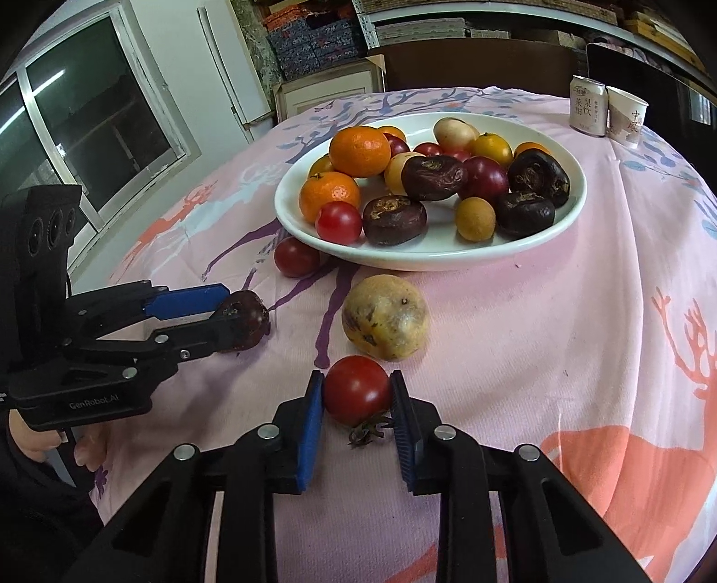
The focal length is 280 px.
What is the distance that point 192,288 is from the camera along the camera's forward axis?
16.6cm

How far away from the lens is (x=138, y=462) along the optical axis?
0.396 feet

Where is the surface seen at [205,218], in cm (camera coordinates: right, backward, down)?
(-19.8, -32.2, -9.7)

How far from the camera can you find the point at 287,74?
125.2 cm

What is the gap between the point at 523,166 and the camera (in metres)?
0.159

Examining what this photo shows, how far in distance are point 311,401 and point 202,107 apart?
4.995 feet

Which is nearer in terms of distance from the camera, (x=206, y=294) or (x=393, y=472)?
(x=393, y=472)

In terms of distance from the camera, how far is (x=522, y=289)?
0.467ft

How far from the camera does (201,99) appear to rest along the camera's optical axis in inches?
39.13

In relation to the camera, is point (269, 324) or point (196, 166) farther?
point (196, 166)

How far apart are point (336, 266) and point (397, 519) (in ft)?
0.513

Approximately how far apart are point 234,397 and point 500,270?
0.571 feet

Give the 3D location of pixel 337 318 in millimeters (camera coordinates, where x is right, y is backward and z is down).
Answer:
(-12, -163, 16)

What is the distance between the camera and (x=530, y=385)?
0.106 m

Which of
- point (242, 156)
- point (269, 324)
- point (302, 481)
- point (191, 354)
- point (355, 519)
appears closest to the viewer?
point (302, 481)

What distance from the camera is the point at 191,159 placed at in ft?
3.616

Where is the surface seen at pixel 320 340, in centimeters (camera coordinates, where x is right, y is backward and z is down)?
(-2.1, -15.6, 2.7)

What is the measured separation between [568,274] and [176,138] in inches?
61.30

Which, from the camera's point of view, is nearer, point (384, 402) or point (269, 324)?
point (384, 402)

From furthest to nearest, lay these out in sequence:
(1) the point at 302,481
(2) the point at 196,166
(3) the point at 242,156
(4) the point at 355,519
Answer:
(2) the point at 196,166 → (3) the point at 242,156 → (4) the point at 355,519 → (1) the point at 302,481

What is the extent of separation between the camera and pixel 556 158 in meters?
0.179

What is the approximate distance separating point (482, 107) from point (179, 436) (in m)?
0.573

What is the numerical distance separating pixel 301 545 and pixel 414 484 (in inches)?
2.76
